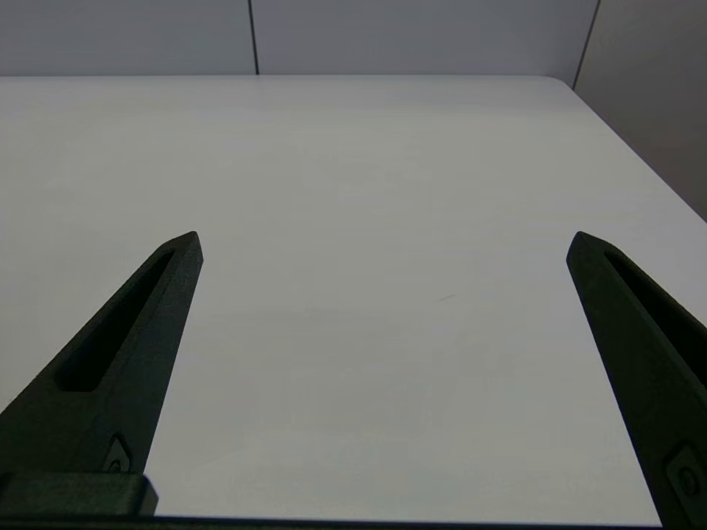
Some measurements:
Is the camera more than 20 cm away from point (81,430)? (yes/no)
no
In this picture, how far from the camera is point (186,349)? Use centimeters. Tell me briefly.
The distance between the lens and point (186,349) is 29.6 cm.
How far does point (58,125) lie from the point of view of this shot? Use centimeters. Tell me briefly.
Point (58,125) appears at a camera distance of 53.2 cm.
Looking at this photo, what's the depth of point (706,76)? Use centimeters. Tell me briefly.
Point (706,76) lies at roughly 60.0 cm from the camera.
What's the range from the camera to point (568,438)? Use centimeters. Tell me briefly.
From the lens, point (568,438) is about 25.4 cm away.
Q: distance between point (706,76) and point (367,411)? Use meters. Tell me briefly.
Point (706,76) and point (367,411) sit about 0.629 m from each other.
